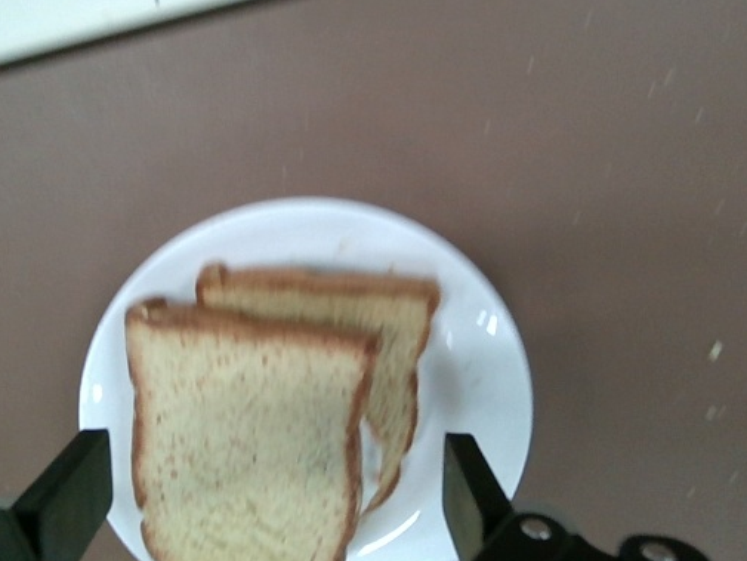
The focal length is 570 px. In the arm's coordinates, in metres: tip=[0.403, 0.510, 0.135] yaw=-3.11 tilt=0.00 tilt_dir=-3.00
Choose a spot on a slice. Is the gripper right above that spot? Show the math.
Slice: pixel (249, 403)
Spot straight below the gripper: (291, 359)
Error right in the image ~ -0.019 m
Error up in the image ~ -0.019 m
Image right, in the arm's axes = (cos(yaw), sin(yaw)) = (cos(-3.11), sin(-3.11)) = (-1.000, -0.032)
Image up, in the arm's axes = (-sin(yaw), cos(yaw)) = (0.032, -1.000)
Move = error right * image right + error up * image up = -0.019 * (-1.000, -0.032) + (-0.019) * (0.032, -1.000) = (0.018, 0.020) m
Goal = tip + move = (0.403, 0.510) + (0.018, 0.020) = (0.421, 0.530) m
Length of the move = sqrt(0.018**2 + 0.020**2) = 0.027 m
Lined up (within 0.02 m)? 0.027 >= 0.02, so no
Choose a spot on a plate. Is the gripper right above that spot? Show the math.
Plate: pixel (472, 366)
Spot straight below the gripper: (291, 359)
Error right in the image ~ 0.090 m
Error up in the image ~ -0.021 m
Image right, in the arm's axes = (cos(yaw), sin(yaw)) = (cos(-3.11), sin(-3.11)) = (-1.000, -0.032)
Image up, in the arm's axes = (-sin(yaw), cos(yaw)) = (0.032, -1.000)
Move = error right * image right + error up * image up = 0.090 * (-1.000, -0.032) + (-0.021) * (0.032, -1.000) = (-0.091, 0.018) m
Goal = tip + move = (0.403, 0.510) + (-0.091, 0.018) = (0.312, 0.528) m
Length of the move = sqrt((-0.091)**2 + 0.018**2) = 0.093 m
Lined up (within 0.02 m)? 0.093 >= 0.02, so no
